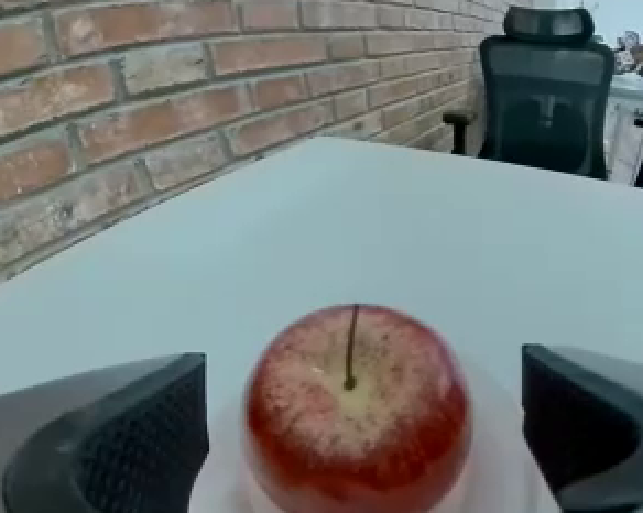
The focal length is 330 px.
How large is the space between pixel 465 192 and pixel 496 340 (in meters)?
0.195

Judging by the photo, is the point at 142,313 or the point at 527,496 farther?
the point at 142,313

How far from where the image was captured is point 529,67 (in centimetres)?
93.6

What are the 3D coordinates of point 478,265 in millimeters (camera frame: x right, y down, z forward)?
(117, 9, 232)

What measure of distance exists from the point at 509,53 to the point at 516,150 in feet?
1.249

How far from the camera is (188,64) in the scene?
0.359 meters

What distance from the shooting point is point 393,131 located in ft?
2.484

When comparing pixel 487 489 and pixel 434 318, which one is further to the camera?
pixel 434 318

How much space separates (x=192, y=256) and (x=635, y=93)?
1545mm

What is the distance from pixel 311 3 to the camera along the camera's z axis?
0.453m

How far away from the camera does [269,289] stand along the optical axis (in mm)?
253

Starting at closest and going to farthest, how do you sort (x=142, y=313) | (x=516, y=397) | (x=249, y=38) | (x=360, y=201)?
1. (x=516, y=397)
2. (x=142, y=313)
3. (x=360, y=201)
4. (x=249, y=38)

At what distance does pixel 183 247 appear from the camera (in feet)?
1.032

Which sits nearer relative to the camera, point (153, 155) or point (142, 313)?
point (142, 313)

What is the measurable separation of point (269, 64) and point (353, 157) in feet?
0.625

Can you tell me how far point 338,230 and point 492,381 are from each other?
187 millimetres

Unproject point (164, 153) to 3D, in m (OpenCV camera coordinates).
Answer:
(-0.194, -0.120, 0.380)

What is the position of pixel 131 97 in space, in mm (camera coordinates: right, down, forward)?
(-219, -169, 327)

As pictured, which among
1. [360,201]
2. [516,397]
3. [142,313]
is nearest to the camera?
[516,397]

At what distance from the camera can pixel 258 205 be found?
0.367 meters

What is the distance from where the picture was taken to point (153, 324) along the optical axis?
23.6 cm

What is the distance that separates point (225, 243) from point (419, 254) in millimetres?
177

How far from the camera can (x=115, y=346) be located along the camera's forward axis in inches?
8.66
